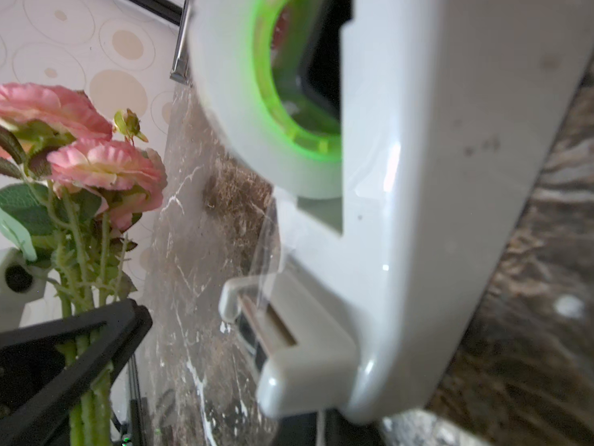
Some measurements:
1. What's the 3D distance the point at 267,312 to the point at 284,122, in centimetres? Tell me briefly.
About 4.2cm apart.
2. Relative to the camera, is the point at 78,145 nearer than the point at 267,312?
No.
3. Could you estimate how far the point at 242,285 is from the camera, in centimetres? Tell me briefly.
Looks like 7.7cm.
4. Estimate the camera's range to the point at 488,283. Give it in centimetres. Answer in a sentence.
It's roughly 6.1cm from the lens.
5. Say whether the point at 451,388 is located less than 4.7cm from the camera that shot this.
No.
6. Please tell me the depth of the point at 284,122 as seen from the camera. Give it in centimetres. Tell me briefly.
5.2cm or so.
